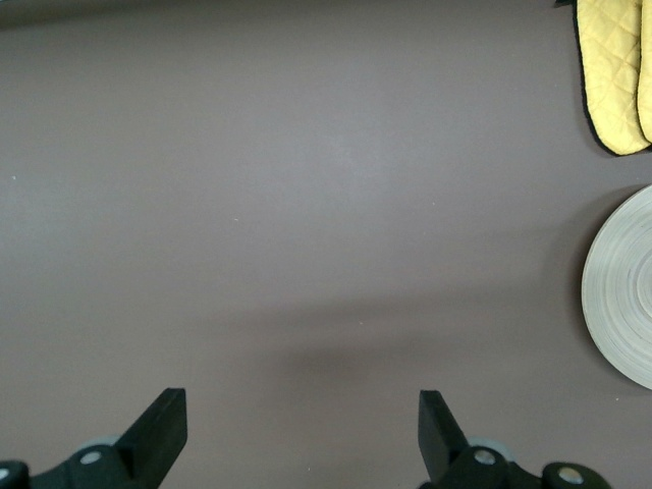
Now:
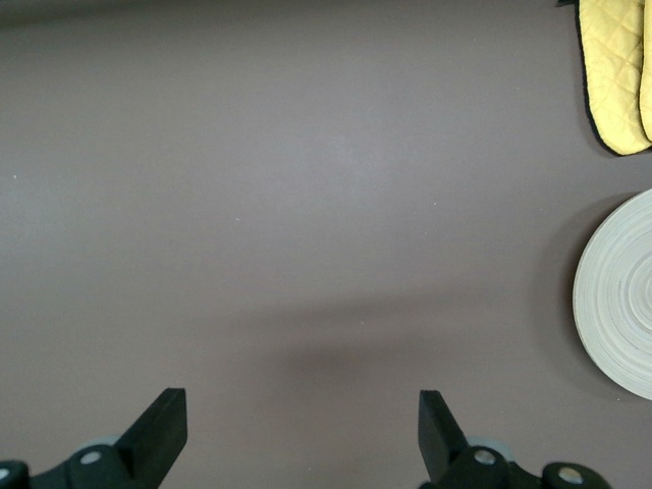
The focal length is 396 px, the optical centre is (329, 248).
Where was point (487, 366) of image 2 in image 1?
[487, 366]
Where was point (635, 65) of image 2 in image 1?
[632, 66]
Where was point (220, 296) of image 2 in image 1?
[220, 297]
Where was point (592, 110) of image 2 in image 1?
[590, 110]
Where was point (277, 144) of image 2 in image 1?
[277, 144]
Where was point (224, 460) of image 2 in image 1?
[224, 461]
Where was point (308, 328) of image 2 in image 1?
[307, 328]
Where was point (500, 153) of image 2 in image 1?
[499, 153]
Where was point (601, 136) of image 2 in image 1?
[599, 136]
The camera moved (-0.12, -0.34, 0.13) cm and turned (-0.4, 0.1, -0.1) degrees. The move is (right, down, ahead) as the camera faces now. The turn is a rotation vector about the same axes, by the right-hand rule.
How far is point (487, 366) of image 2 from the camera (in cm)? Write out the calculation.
Match in image 1: (487, 366)
Lens distortion: small
Without the rotation = (487, 366) rotated by (0.4, -0.1, 0.1) degrees = (486, 363)
Parallax in y = 363 − 366 = -3 px, too small to triangulate
Estimated depth ≈ 55.8 cm
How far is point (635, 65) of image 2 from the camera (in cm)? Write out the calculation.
Match in image 1: (632, 66)
Lens distortion: small
Without the rotation = (632, 66) rotated by (0.4, -0.1, 0.1) degrees = (632, 63)
Parallax in x = 632 − 635 = -3 px, too small to triangulate
Estimated depth ≈ 50.6 cm
